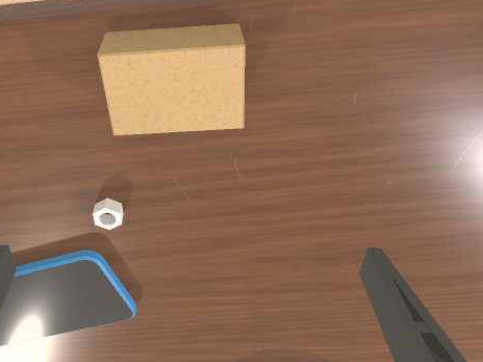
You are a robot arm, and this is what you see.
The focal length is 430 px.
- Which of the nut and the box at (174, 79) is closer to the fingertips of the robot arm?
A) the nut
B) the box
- B)
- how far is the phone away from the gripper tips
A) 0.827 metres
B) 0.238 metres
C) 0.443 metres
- B)
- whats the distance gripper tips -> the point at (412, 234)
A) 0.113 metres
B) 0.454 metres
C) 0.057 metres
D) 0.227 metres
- D)
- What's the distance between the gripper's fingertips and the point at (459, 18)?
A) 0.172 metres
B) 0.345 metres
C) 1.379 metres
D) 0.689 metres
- A)
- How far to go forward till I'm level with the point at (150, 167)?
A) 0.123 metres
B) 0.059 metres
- A)
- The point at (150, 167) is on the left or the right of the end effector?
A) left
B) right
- A)
